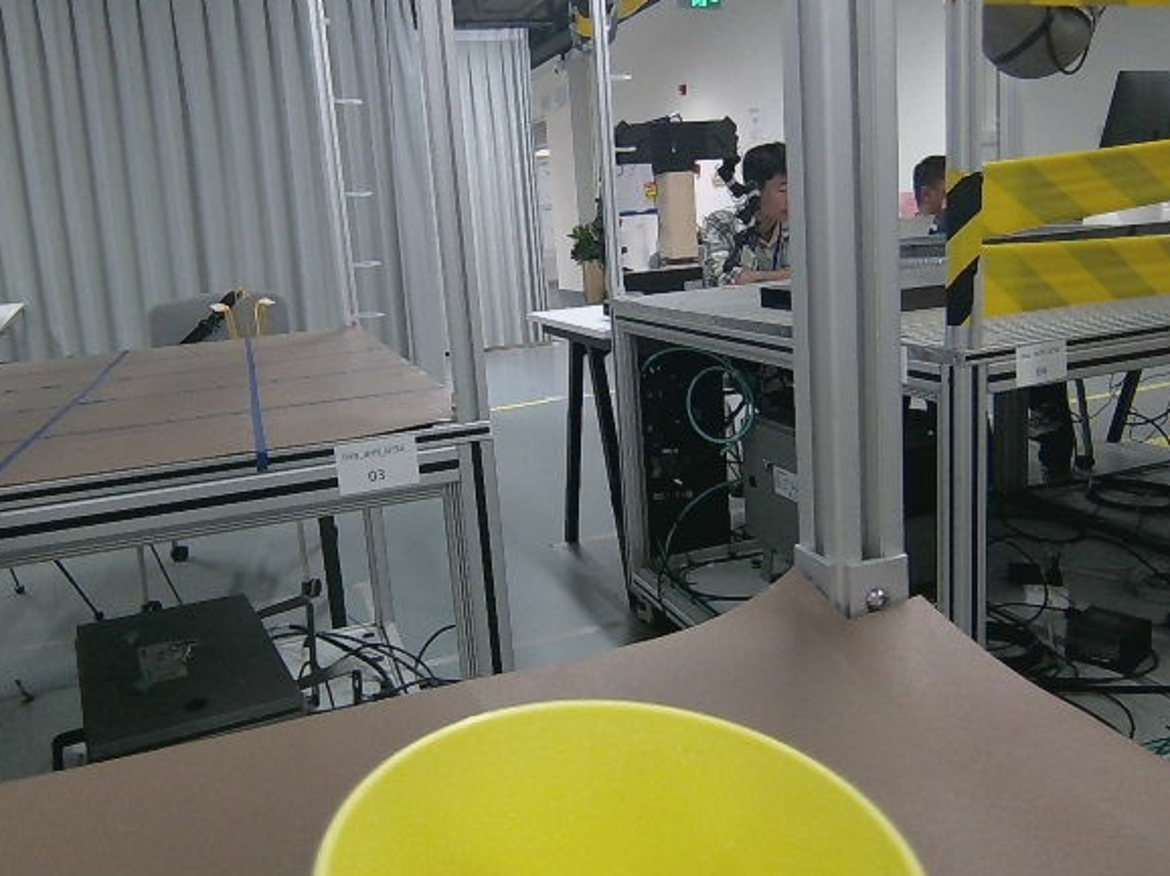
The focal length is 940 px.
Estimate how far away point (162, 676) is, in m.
1.46
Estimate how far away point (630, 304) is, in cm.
216.6
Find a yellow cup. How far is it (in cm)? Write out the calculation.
Pixel: (563, 785)
Endpoints: (357, 787), (853, 787)
Apparent span = 853 − 357 = 496 px
Real span ≈ 9.7 cm
Distance from the camera = focal length × real span / apparent span = 940 × 9.7 / 496 = 18.4 cm
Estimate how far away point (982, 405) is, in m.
1.17
